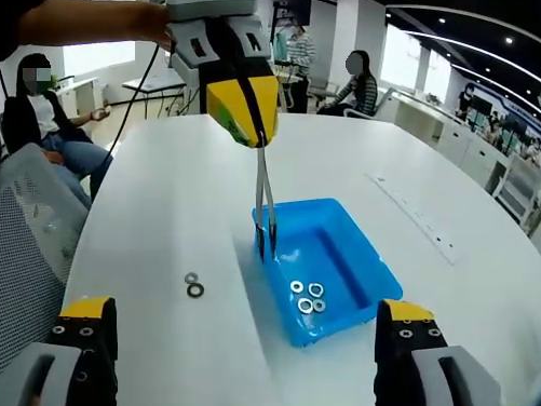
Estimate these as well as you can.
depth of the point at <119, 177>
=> About 38.1 cm
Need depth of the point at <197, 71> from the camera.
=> About 13.1 cm
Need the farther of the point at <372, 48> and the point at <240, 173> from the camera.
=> The point at <372, 48>
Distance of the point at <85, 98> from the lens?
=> About 256.3 cm
